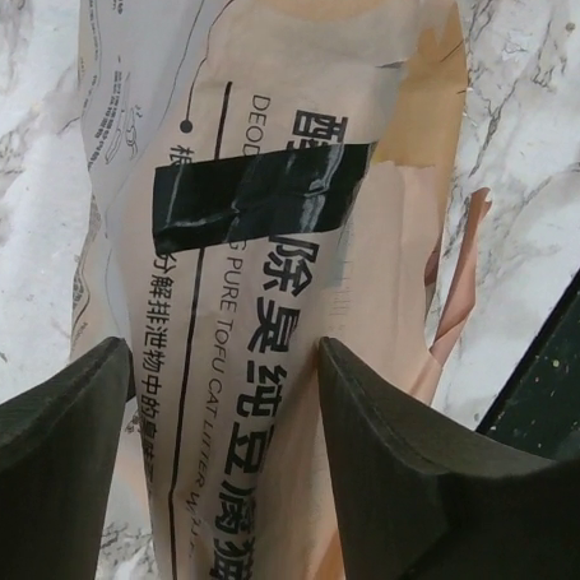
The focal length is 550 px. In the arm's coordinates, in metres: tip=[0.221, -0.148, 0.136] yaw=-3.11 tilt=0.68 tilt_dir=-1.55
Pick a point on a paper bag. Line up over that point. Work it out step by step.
Paper bag: at (272, 79)
Going straight down, the gripper lands at: (221, 350)
Error right in the picture ≈ 0.011 m
Error up in the picture ≈ 0.066 m
Picture right, in the arm's axes = (cos(yaw), sin(yaw)) = (cos(-3.11), sin(-3.11)) = (-1.000, -0.032)
Picture up, in the arm's axes = (-sin(yaw), cos(yaw)) = (0.032, -1.000)
Move = error right * picture right + error up * picture up = 0.011 * (-1.000, -0.032) + 0.066 * (0.032, -1.000) = (-0.009, -0.066) m
Target = tip + move = (0.221, -0.148) + (-0.009, -0.066) = (0.212, -0.214) m
Length of the move = sqrt((-0.009)^2 + (-0.066)^2) = 0.067 m
Lined up before moving (within 0.02 m)? 0.067 >= 0.02, so no
